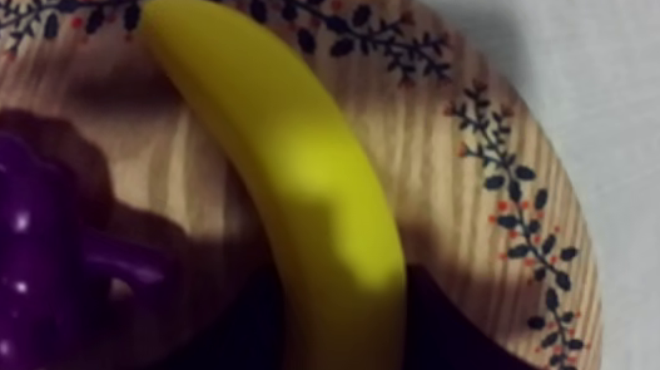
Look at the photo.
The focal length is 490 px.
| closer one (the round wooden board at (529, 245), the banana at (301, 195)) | banana |
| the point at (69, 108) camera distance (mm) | 120 |
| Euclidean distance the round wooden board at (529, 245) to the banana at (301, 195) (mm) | 82 |
